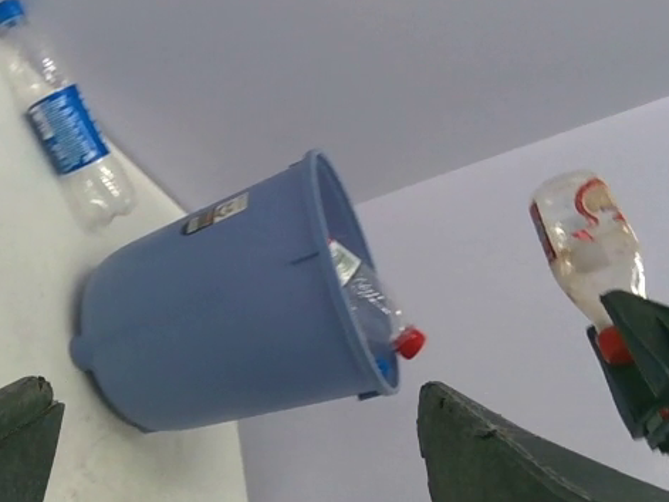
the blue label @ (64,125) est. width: 5.7 cm.
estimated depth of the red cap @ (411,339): 61.9 cm.
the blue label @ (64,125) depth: 62.1 cm.
